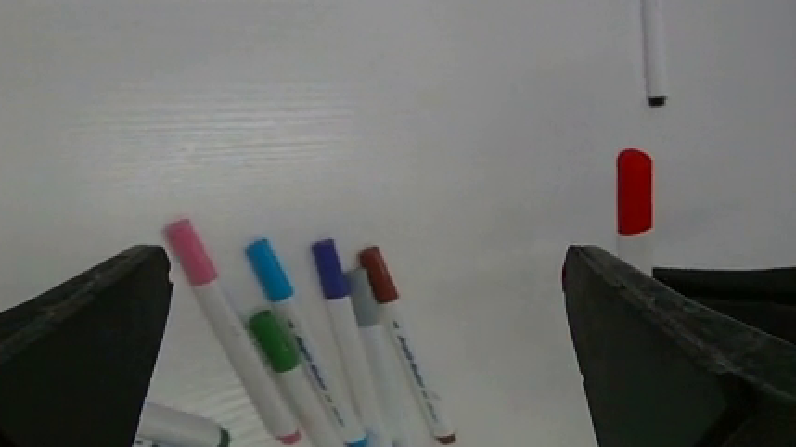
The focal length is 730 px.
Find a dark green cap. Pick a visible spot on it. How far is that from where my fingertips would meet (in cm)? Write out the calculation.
Where the fingertips would meet: pixel (364, 256), depth ≈ 14.9 cm
Dark green cap: pixel (273, 342), depth ≈ 35.1 cm
Ahead = object depth − fingertip depth = 35.1 − 14.9 = 20.2 cm
Right of the fingertips ≈ -5.2 cm
Down from the fingertips ≈ 6.4 cm
Distance = √(ahead² + right² + down²) = √(20.2² + (-5.2)² + 6.4²) = 21.8 cm
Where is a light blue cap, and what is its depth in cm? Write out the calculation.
Position in the image: (269, 273)
Edges: (254, 241), (283, 299)
Apparent span = √((283 − 254)² + (299 − 241)²) = 65 px
Actual span ≈ 3.2 cm
Distance from the camera = focal length × actual span / apparent span = 730 × 3.2 / 65 = 35.9 cm
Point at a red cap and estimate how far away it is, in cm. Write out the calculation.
Position in the image: (381, 282)
Edges: (367, 250), (388, 301)
Apparent span = √((388 − 367)² + (301 − 250)²) = 55 px
Actual span ≈ 3.1 cm
Distance from the camera = focal length × actual span / apparent span = 730 × 3.1 / 55 = 41.1 cm
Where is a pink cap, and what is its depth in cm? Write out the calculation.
Position in the image: (184, 240)
Edges: (174, 221), (205, 283)
Apparent span = √((205 − 174)² + (283 − 221)²) = 69 px
Actual span ≈ 3.1 cm
Distance from the camera = focal length × actual span / apparent span = 730 × 3.1 / 69 = 32.8 cm
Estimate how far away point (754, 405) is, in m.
0.07
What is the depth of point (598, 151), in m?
0.51
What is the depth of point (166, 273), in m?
0.15
